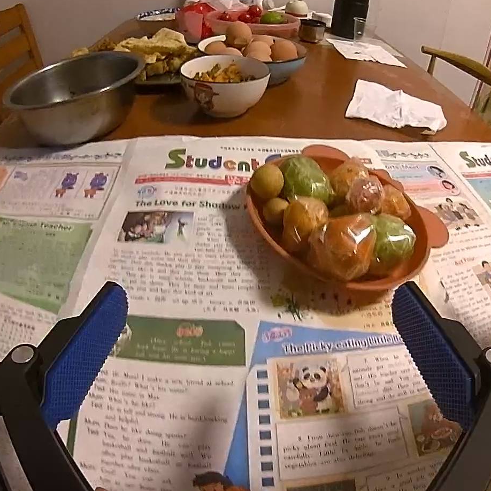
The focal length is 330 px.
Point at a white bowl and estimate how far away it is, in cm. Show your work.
Pixel: (224, 100)
Opposite edges: (183, 86), (266, 86)
Span in pixels = 266 - 183 = 83 px
Real span ~ 9.8 cm
Depth = focal length * real span / span in pixels = 330 * 9.8 / 83 = 39.0 cm
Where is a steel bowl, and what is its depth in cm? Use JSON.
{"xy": [75, 100], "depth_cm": 28.2}
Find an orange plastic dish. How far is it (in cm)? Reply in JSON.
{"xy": [432, 233], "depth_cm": 23.4}
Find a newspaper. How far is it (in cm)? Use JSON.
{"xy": [256, 392], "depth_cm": 16.4}
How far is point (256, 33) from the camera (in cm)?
57.7
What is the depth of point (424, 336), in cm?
8.4
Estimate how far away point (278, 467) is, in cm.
13.0
